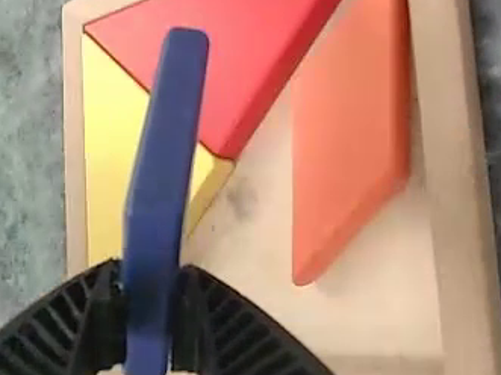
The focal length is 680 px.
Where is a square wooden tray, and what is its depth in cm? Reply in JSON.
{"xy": [460, 192], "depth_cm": 13.6}
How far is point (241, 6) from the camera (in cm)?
17.2
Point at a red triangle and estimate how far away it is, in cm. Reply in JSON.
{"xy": [264, 18], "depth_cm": 16.8}
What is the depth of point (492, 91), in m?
0.139
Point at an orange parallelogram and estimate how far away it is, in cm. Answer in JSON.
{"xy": [353, 117], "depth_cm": 15.1}
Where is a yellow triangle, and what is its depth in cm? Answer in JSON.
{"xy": [102, 161], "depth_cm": 20.2}
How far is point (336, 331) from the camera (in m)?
0.158
